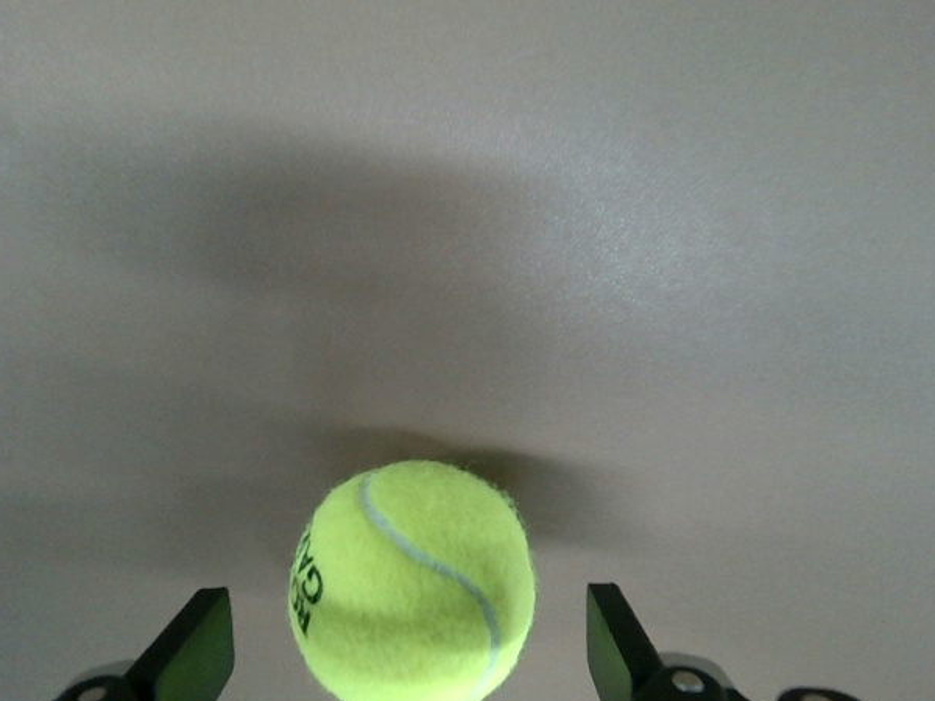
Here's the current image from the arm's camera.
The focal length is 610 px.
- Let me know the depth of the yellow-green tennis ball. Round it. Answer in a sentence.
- That's 15 cm.
